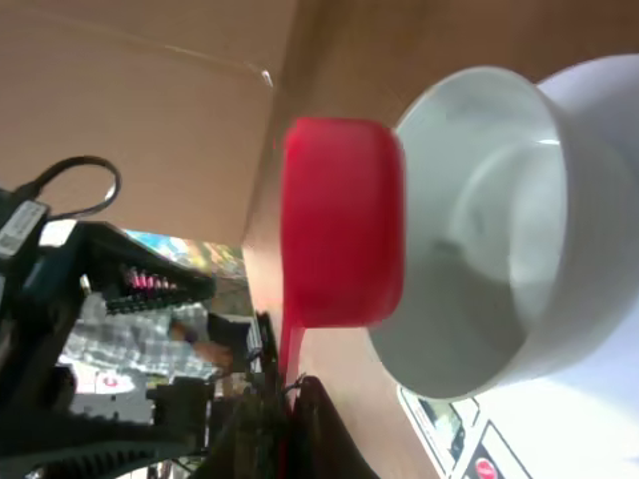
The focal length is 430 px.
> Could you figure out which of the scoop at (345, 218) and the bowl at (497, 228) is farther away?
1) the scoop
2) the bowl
2
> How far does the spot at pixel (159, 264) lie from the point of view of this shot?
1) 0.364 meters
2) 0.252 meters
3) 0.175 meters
2
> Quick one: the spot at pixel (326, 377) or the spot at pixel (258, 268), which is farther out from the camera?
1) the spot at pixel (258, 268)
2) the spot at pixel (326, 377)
1
